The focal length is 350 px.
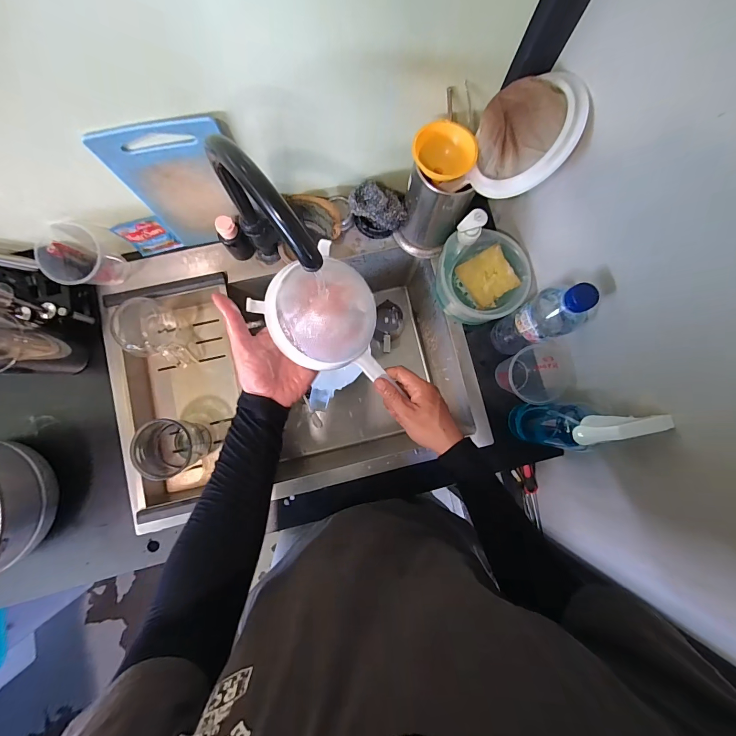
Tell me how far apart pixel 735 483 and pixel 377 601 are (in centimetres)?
33.9

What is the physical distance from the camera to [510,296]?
56.3 cm

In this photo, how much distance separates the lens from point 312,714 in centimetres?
19.5

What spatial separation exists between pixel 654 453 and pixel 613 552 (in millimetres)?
222

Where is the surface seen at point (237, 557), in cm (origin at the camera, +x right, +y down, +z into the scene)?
(-13.8, 19.9, 37.5)

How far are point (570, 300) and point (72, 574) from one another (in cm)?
83.6

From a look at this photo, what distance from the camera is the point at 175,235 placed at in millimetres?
597

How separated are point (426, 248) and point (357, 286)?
25.1 cm

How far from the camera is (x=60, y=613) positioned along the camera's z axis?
137.6 cm

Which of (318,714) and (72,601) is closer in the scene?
(318,714)

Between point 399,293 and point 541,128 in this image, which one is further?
point 399,293

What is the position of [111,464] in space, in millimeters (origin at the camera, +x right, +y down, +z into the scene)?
(-421, 158, 585)

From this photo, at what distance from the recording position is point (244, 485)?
1.291 ft

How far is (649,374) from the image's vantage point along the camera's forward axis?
400mm

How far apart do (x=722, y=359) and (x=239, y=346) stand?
0.475 m

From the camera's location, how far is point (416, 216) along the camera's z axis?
553 millimetres

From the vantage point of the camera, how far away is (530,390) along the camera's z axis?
2.030 ft

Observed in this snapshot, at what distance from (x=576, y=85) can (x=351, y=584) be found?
553 mm

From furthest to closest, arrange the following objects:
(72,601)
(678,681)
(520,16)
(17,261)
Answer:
(72,601), (17,261), (520,16), (678,681)

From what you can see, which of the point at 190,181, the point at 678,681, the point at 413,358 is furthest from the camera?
the point at 413,358

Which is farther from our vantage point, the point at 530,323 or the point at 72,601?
the point at 72,601

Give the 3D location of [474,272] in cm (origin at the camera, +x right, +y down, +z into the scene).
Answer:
(16.9, -15.3, 55.7)

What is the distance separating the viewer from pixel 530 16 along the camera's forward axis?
0.365 m
